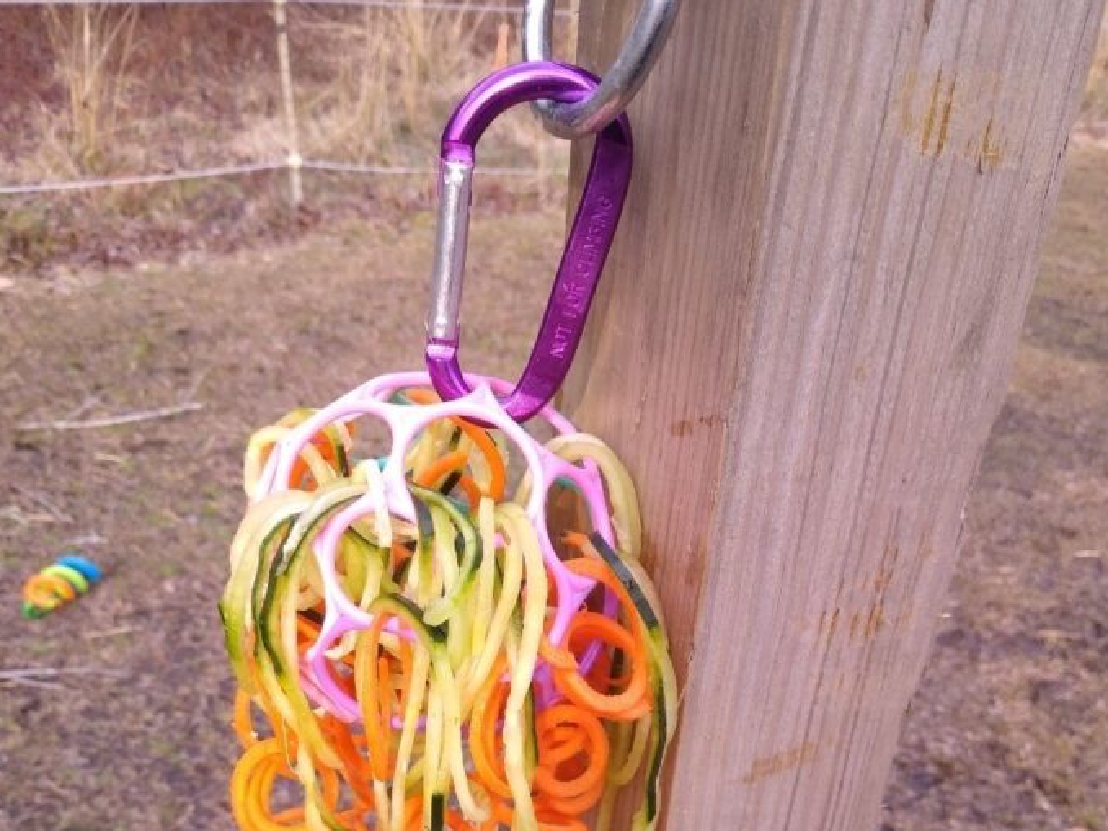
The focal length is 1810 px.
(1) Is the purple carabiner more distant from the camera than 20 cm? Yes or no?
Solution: Yes.
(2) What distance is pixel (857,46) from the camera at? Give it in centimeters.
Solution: 39.5
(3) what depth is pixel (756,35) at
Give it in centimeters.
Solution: 39.6
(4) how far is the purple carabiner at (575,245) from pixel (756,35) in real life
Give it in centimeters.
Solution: 6.0
